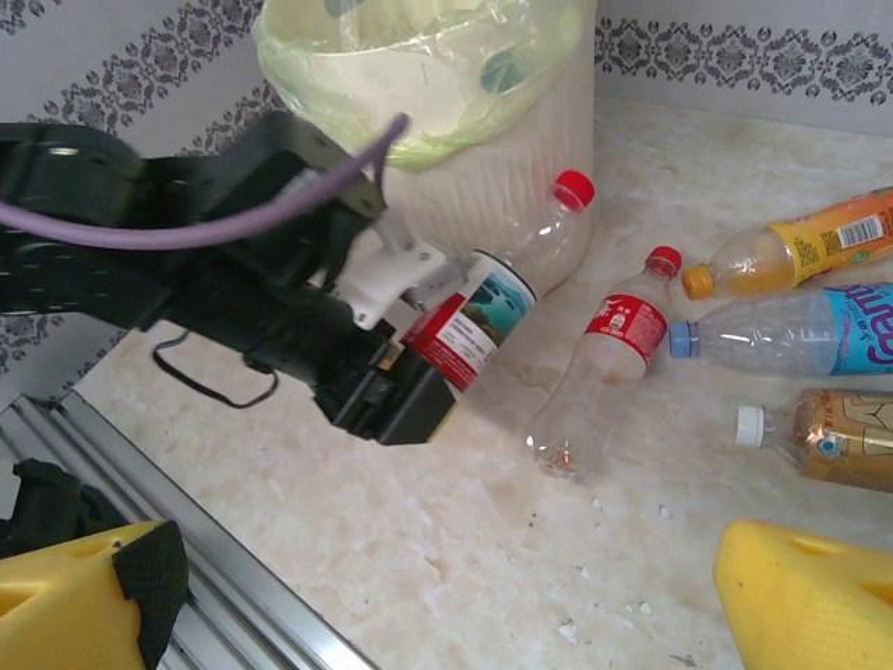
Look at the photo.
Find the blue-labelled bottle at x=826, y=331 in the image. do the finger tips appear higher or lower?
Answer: Lower
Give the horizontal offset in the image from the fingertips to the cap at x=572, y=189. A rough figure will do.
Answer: Right by 10 centimeters
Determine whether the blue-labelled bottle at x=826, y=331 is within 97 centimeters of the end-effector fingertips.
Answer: Yes
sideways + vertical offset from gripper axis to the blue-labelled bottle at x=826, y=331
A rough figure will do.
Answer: Right by 29 centimeters; down by 10 centimeters
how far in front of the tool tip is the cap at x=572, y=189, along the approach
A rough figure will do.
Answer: 38 centimeters
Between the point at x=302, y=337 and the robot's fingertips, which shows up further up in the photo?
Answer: The point at x=302, y=337
